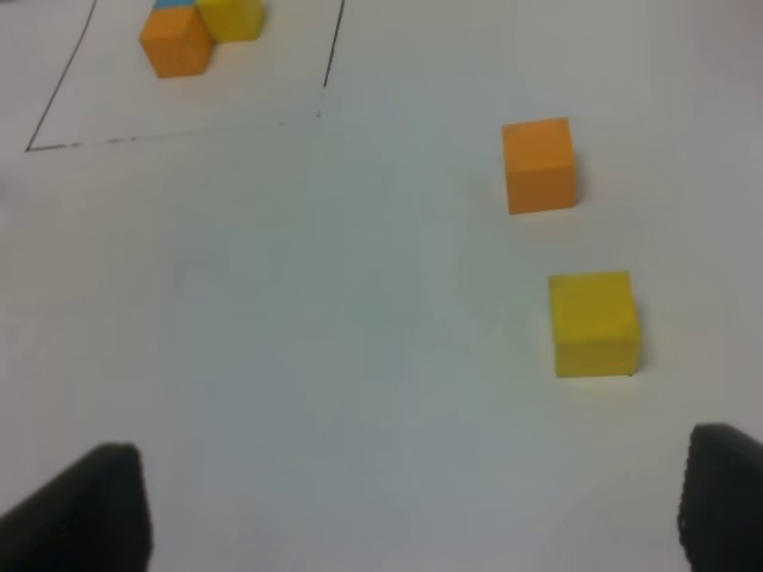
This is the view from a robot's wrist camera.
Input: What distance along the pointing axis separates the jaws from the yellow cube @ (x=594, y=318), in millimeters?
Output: 227 millimeters
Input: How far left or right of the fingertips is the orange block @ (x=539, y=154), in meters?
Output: Right by 0.093 meters
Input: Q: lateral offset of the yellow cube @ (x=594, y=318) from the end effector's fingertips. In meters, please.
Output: Right by 0.104 meters
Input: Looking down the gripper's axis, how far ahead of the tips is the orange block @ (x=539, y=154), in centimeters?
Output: 33.1 centimeters
